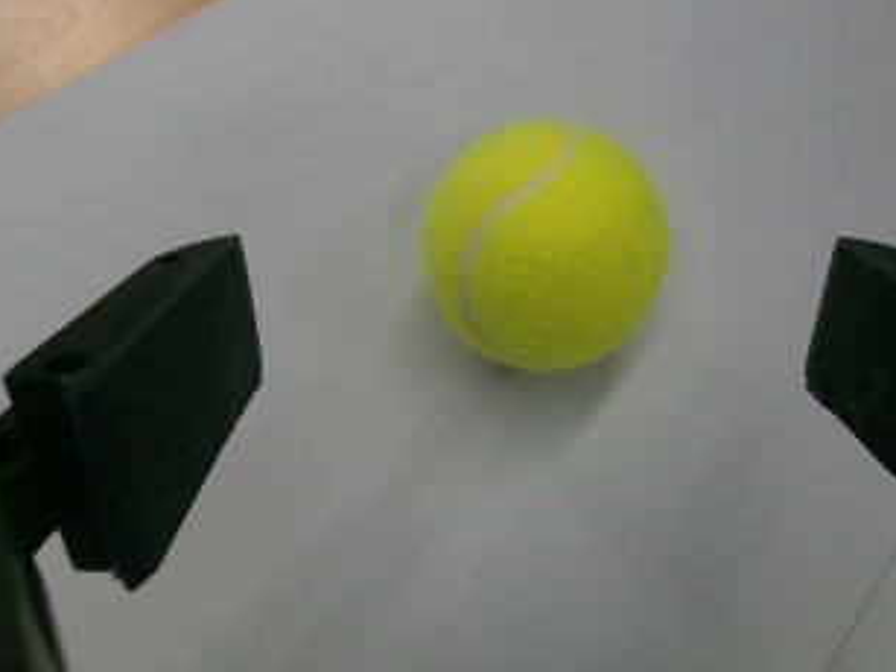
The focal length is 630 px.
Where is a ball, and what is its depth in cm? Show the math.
Position in the image: (547, 249)
Endpoints: (547, 121), (547, 369)
Size in the image = 369 - 121 = 248 px
True size ~ 6.2 cm
Distance = focal length * true size / size in the image = 630 * 6.2 / 248 = 15.8 cm
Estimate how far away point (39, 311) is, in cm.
18.6
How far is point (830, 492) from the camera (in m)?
0.188
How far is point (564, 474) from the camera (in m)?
0.180
